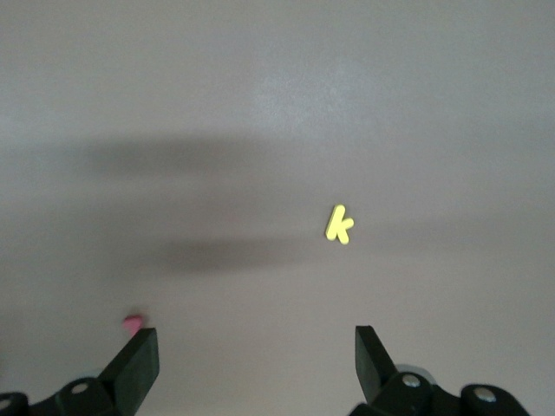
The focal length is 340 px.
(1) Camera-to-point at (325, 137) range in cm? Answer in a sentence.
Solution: That's 29.0 centimeters.
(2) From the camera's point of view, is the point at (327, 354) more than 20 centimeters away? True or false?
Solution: true
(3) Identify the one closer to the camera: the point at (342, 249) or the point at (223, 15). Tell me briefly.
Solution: Closer: the point at (223, 15)
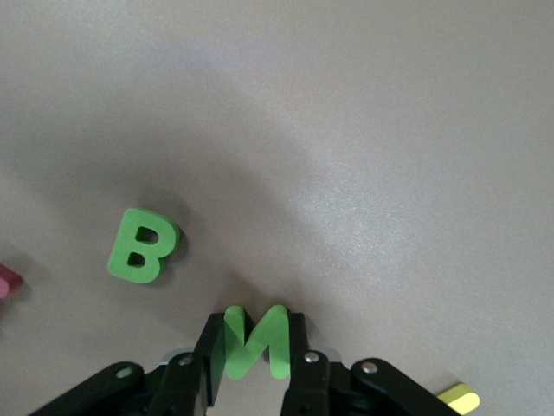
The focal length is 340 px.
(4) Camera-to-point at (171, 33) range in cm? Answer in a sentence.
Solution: That's 14.4 centimeters.
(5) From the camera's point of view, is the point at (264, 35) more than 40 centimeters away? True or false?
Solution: false
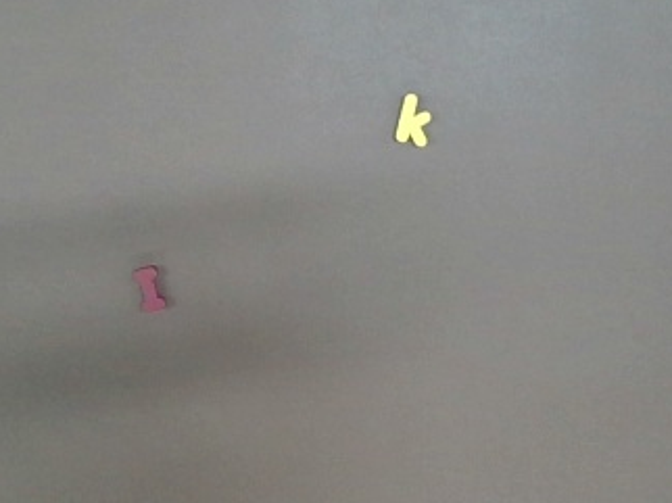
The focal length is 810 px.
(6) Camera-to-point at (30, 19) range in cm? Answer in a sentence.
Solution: That's 55.2 centimeters.
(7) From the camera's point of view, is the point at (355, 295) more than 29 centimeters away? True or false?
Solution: true
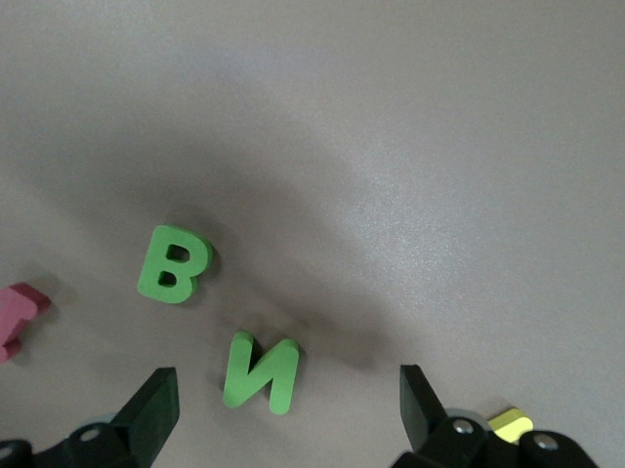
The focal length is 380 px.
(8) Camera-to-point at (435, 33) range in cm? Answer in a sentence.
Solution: That's 15.7 centimeters.
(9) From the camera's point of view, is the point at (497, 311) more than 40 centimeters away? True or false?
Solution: false
